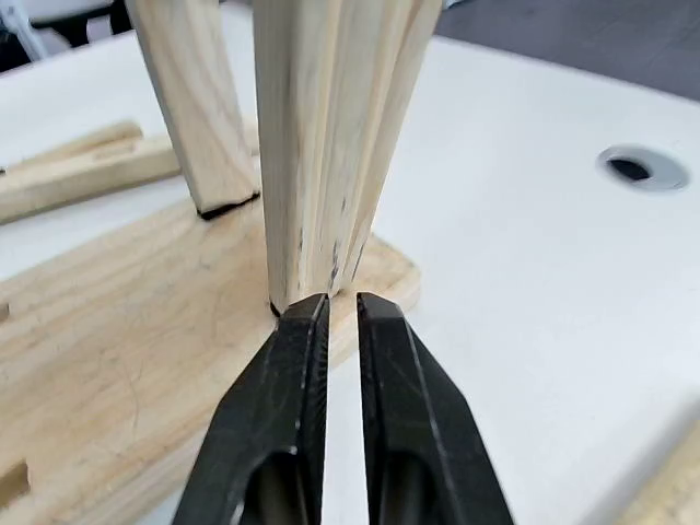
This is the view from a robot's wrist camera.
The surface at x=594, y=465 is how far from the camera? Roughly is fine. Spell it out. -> Fourteen centimetres.
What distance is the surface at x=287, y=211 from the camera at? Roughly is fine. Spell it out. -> Twelve centimetres.
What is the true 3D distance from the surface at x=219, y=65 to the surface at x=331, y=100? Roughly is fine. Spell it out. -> Eleven centimetres.
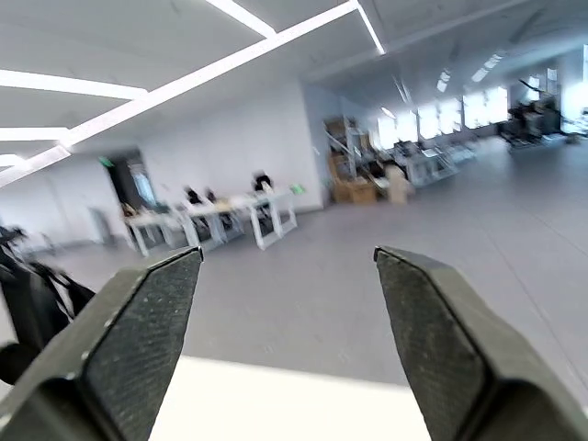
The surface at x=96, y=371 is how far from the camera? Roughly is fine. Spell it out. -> Five centimetres.
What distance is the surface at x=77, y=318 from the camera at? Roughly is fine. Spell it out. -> Six centimetres.
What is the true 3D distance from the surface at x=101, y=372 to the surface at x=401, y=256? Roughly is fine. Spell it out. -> Eight centimetres.
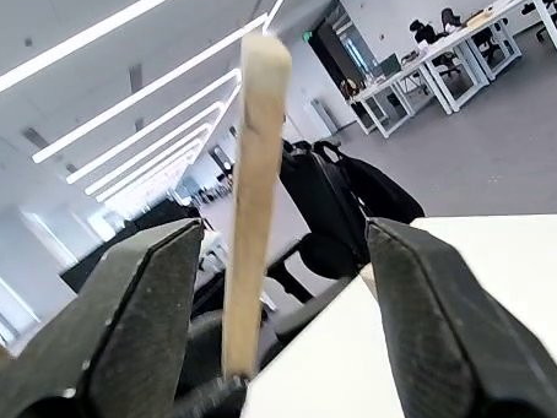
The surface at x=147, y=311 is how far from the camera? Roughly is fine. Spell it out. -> Seven centimetres.
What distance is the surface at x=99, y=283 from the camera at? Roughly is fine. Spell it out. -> Seven centimetres.
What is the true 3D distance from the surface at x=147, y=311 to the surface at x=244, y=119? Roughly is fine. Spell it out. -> Five centimetres.
